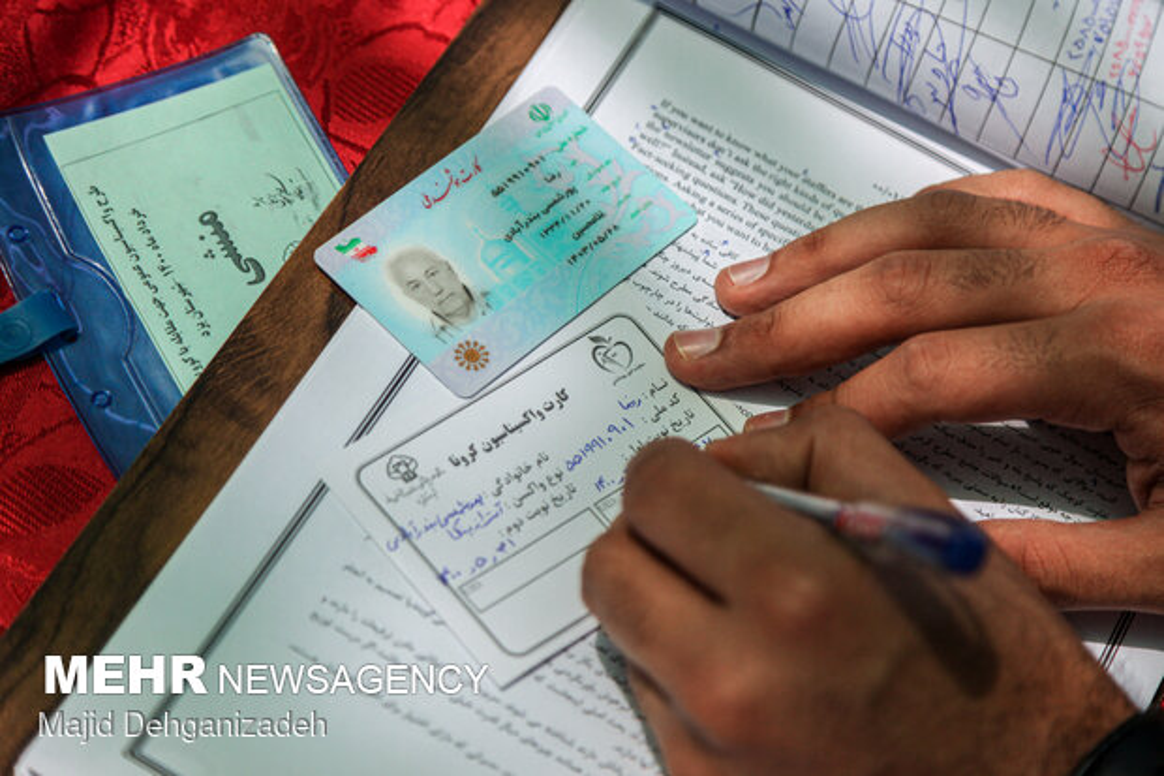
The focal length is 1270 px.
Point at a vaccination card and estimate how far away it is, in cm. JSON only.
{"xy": [522, 489], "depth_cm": 36.1}
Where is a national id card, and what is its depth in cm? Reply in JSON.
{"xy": [504, 239], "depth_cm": 39.9}
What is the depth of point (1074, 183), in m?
0.425
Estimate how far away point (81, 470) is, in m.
0.386
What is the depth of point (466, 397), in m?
0.373
